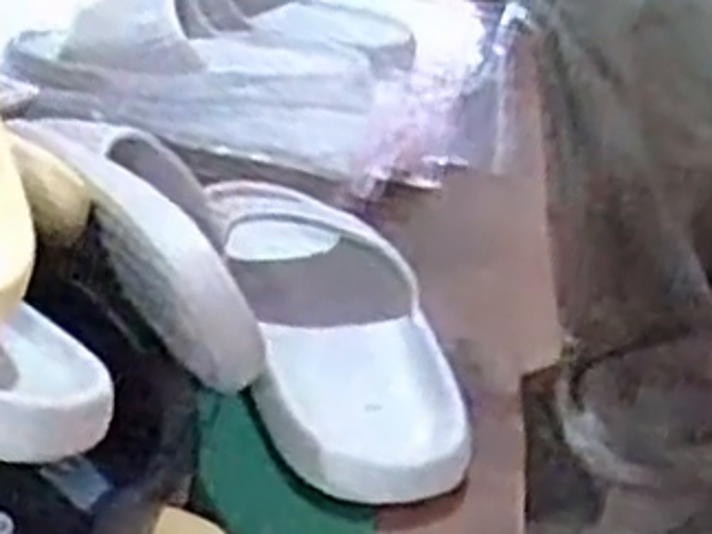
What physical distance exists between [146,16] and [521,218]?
0.311 metres

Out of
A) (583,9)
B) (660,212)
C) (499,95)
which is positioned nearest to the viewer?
(499,95)

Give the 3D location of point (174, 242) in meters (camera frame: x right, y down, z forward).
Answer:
(-0.074, -0.010, 0.564)

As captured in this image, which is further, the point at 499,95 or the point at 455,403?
the point at 499,95

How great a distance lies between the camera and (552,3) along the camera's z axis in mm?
1235

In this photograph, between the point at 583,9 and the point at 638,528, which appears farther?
the point at 638,528

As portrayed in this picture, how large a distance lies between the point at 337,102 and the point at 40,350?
487mm

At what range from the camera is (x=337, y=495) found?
62.8 centimetres

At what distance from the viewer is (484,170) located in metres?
1.003

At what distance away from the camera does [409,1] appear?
3.699 ft

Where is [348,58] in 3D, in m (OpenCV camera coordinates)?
(-0.006, -0.153, 1.020)

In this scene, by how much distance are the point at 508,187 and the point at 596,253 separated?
42.0 cm

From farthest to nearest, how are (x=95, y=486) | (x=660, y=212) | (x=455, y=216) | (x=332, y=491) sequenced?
(x=660, y=212), (x=455, y=216), (x=332, y=491), (x=95, y=486)

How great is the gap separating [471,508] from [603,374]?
75.1cm

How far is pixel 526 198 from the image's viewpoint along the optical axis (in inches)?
38.74

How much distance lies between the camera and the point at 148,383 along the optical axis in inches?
24.42

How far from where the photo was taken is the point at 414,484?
62.9 centimetres

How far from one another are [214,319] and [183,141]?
39.2cm

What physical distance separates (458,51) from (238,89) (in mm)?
213

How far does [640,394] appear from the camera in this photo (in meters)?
1.353

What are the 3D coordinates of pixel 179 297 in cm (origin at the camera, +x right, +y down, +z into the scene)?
(-7.2, 1.3, 56.9)

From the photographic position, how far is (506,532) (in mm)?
625

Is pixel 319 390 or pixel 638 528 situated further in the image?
pixel 638 528
